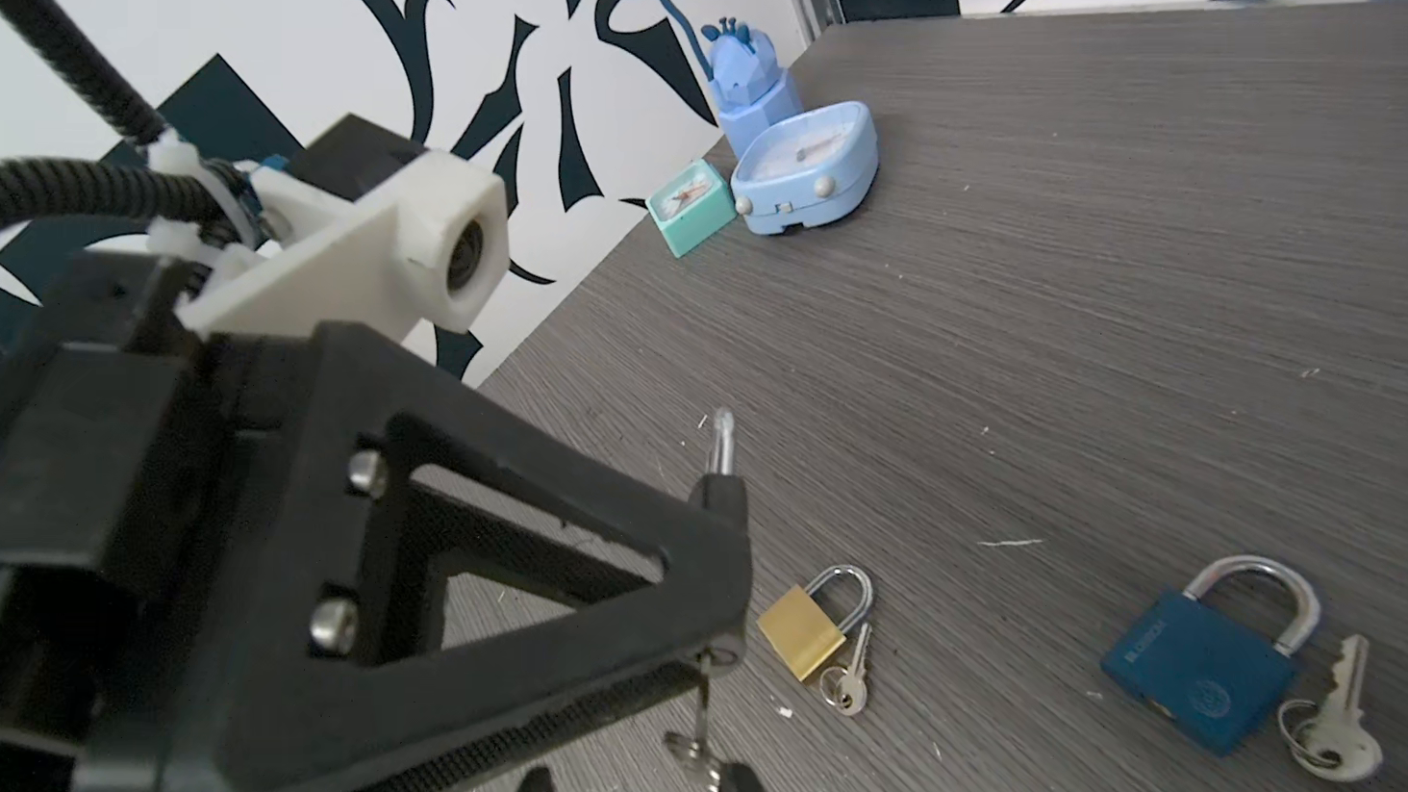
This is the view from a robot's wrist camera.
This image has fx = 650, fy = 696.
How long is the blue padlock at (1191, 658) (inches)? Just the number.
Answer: 2.5
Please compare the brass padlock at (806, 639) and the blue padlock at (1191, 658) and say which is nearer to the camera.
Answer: blue padlock
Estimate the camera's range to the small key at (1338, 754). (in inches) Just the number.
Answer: 7.4
